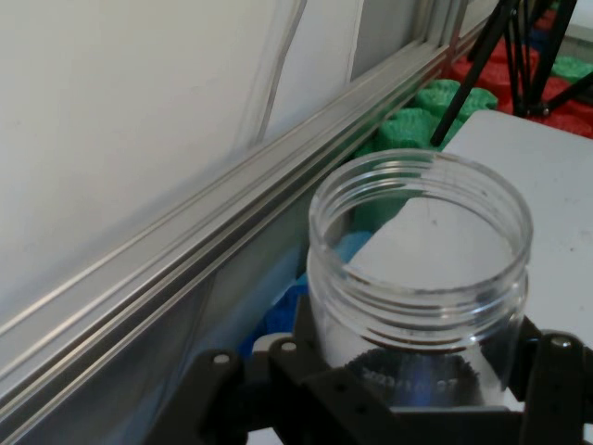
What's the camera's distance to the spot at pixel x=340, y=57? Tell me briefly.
Depth: 0.803 meters.
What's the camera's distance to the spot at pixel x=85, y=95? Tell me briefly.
Depth: 0.427 meters.
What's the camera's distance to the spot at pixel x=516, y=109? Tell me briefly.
Depth: 0.854 meters.
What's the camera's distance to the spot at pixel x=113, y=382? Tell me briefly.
Depth: 0.612 meters.
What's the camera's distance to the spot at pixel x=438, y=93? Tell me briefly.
Depth: 0.912 meters.
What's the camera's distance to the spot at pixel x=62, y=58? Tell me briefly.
Depth: 0.396 meters.
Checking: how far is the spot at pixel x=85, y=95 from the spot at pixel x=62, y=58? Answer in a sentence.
It comes to 0.036 meters.
